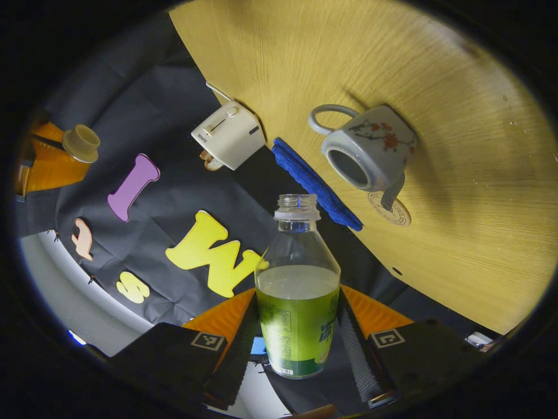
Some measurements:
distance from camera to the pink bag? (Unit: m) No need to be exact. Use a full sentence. I don't see a pink bag.
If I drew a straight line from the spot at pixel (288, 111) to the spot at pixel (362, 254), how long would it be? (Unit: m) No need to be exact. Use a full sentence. Taking depth into account, the spot at pixel (288, 111) and the spot at pixel (362, 254) are 0.69 metres apart.
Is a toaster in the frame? Yep
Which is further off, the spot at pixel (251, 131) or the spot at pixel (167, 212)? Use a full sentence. Comparing the spot at pixel (167, 212) and the spot at pixel (251, 131), the more distant object is the spot at pixel (167, 212).
